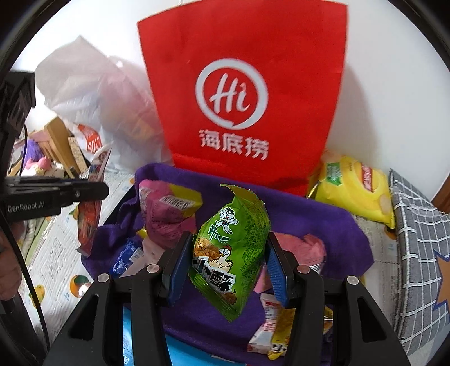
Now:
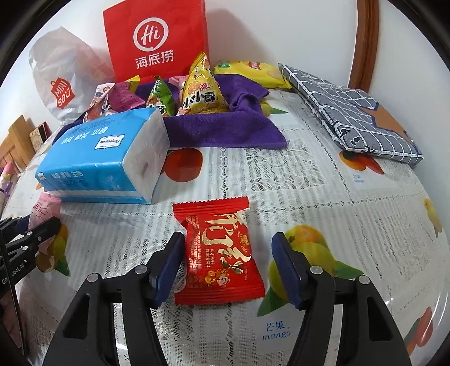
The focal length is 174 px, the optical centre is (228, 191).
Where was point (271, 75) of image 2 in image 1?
[381, 207]
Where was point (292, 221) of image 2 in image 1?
out of view
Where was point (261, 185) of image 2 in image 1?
out of view
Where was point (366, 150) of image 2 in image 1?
out of view
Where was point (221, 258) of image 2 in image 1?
out of view
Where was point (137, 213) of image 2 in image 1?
out of view
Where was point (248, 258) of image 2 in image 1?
out of view
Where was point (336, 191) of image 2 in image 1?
out of view
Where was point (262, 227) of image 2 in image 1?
out of view
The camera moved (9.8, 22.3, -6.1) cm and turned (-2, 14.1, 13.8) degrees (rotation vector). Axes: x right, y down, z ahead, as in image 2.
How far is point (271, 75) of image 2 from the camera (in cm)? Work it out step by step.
Same point in image 1: (381, 207)
Lens distortion: too large to triangulate
Estimated depth ≈ 31.7 cm
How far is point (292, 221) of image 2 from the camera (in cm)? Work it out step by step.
Same point in image 1: out of view, so can't triangulate
Estimated depth ≈ 13.0 cm
